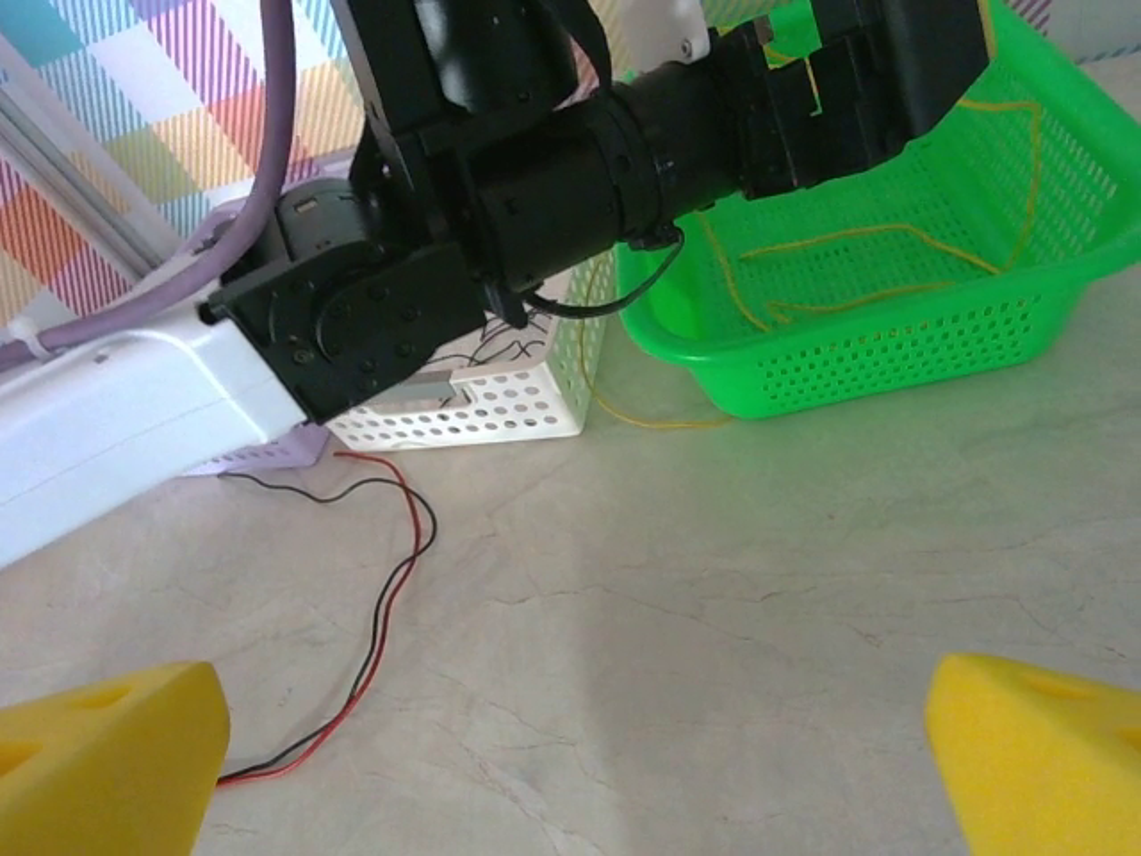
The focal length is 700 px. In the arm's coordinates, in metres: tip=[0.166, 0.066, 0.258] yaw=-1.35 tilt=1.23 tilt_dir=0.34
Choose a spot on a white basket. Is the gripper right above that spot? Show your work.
White basket: pixel (537, 396)
Going straight down, the gripper lands: below the image
Error right in the image ≈ -0.087 m
Error up in the image ≈ 0.276 m
Image right, in the arm's axes = (cos(yaw), sin(yaw)) = (cos(-1.35), sin(-1.35)) = (0.219, -0.976)
Image up, in the arm's axes = (-sin(yaw), cos(yaw)) = (0.976, 0.219)
Move = error right × image right + error up × image up = -0.087 × (0.219, -0.976) + 0.276 × (0.976, 0.219) = (0.250, 0.145) m
New position = tip + move = (0.166, 0.066) + (0.250, 0.145) = (0.416, 0.211) m
Distance to move = √(0.250² + 0.145²) = 0.289 m
Lined up (within 0.02 m)? 0.289 ≥ 0.02, so no
